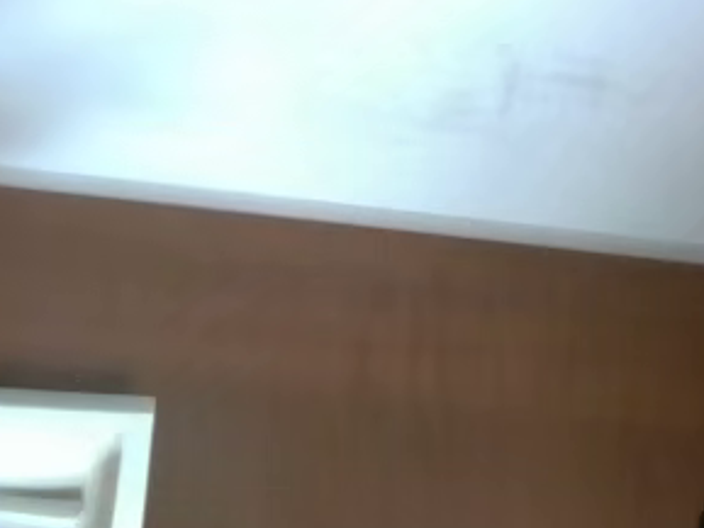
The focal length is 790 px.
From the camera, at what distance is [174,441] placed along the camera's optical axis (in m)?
0.547

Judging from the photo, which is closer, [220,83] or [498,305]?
[220,83]

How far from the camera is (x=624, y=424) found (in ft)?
1.958

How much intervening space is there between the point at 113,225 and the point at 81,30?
186 millimetres

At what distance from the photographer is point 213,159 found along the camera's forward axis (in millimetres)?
591

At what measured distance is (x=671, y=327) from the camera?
0.643 meters

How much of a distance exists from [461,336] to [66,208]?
1.090 ft

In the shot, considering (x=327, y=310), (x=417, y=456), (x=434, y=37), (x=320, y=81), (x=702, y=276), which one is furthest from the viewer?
(x=702, y=276)

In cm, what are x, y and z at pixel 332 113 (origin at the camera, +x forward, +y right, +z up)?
(54.2, -1.4, 10.4)

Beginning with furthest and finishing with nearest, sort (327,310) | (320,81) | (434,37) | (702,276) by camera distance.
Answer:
1. (702,276)
2. (327,310)
3. (320,81)
4. (434,37)

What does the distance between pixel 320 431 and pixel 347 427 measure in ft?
0.065

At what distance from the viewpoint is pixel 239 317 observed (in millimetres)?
601

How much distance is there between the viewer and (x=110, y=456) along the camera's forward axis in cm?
51.5

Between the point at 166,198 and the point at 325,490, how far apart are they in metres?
0.264

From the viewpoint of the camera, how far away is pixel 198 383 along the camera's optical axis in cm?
57.1

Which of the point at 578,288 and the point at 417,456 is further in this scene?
the point at 578,288

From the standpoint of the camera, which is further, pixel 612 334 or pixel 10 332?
pixel 612 334

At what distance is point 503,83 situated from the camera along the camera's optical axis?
0.509m

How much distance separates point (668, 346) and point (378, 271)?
23.4cm

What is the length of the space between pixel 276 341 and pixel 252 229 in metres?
0.101

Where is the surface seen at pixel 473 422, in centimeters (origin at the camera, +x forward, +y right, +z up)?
(58.3, 8.8, -11.5)

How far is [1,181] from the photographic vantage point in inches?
24.82

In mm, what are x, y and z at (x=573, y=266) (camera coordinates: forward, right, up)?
(662, 181, -2)
